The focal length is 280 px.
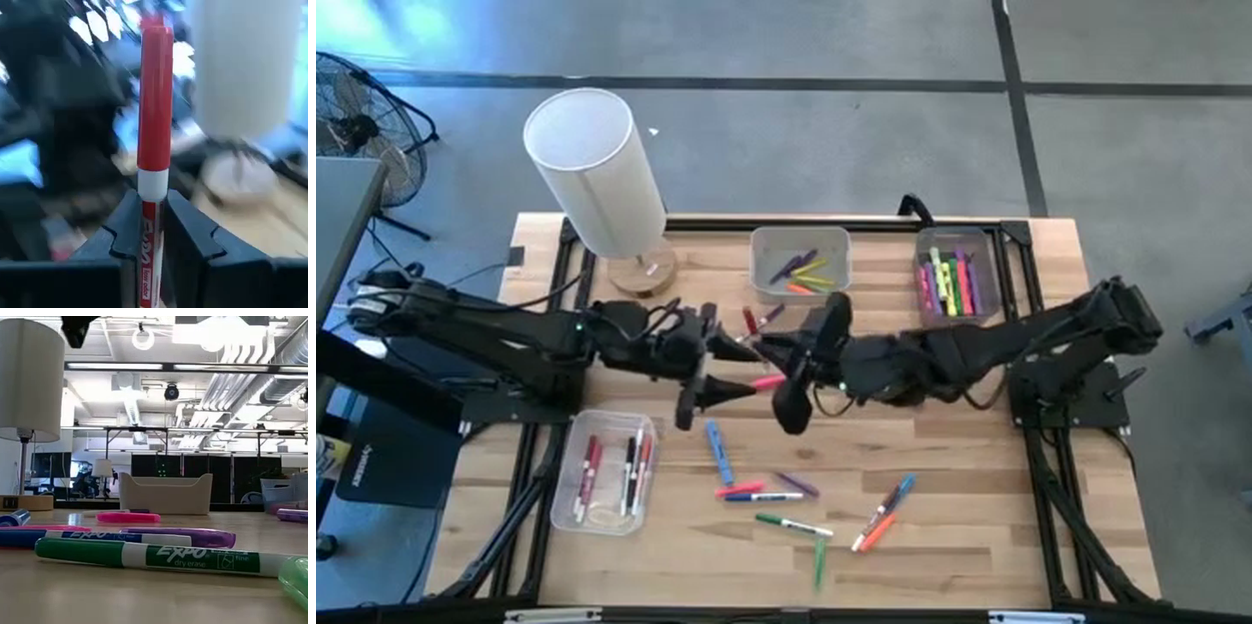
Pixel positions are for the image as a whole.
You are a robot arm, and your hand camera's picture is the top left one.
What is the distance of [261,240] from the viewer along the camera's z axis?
0.49 meters

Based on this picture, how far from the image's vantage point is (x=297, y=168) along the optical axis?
0.61 m

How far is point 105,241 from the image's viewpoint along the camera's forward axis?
0.07 m

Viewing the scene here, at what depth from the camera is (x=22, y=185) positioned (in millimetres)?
168

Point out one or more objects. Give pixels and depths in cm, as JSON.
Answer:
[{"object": "red marker", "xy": [154, 111], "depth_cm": 8.5}]

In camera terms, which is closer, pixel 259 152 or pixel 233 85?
pixel 233 85

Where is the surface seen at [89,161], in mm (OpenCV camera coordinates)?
(-45, 5, 191)

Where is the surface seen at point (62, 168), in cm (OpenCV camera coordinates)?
(-6.4, 1.0, 18.7)

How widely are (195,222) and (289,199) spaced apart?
1.781 feet

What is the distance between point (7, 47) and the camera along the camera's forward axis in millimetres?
183

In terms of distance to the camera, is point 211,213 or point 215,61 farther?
point 211,213

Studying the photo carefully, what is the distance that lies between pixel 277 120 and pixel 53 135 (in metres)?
0.37

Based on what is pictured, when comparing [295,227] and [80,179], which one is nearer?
[80,179]

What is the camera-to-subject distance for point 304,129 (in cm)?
226.0

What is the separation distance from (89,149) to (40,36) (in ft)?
0.28

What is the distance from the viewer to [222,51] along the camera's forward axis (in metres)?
0.39

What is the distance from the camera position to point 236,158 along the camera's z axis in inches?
22.06
